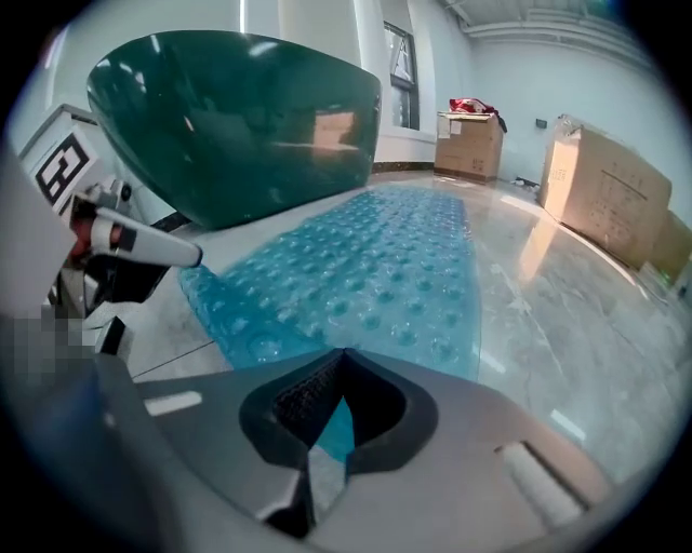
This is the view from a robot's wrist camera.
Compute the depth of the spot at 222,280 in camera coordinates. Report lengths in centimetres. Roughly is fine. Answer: 26 centimeters
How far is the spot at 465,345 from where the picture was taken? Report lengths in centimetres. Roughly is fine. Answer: 14 centimeters
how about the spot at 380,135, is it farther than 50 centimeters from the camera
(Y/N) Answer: Y
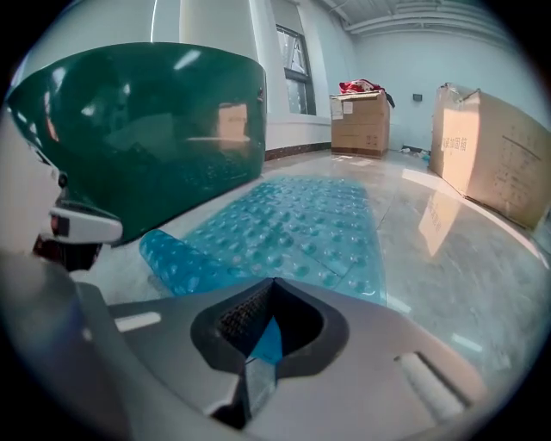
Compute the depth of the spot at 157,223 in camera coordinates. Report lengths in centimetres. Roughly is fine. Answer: 34 centimeters
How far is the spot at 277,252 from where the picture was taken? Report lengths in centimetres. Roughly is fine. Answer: 21 centimeters
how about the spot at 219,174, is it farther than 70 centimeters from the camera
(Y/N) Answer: N
